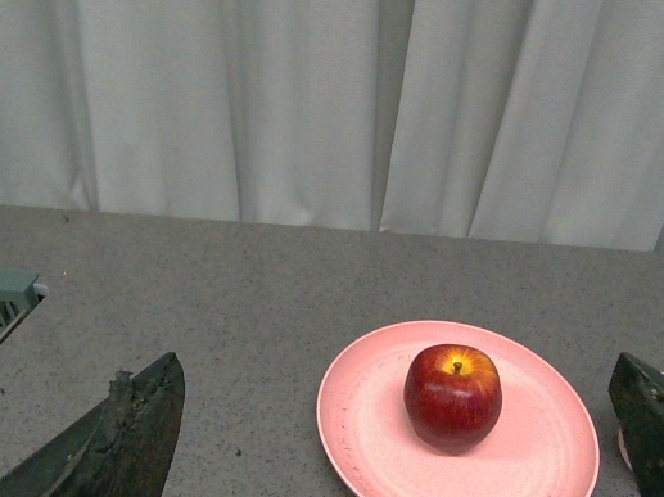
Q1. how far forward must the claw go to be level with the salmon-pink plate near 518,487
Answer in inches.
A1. 7.1 in.

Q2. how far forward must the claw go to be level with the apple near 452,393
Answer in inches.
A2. 8.2 in.

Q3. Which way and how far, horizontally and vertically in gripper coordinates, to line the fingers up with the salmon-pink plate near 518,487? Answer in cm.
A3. 12.4 cm right, 27.1 cm down.

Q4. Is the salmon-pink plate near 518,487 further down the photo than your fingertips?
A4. Yes.

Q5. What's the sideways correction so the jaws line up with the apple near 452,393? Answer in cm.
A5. 7.1 cm right.

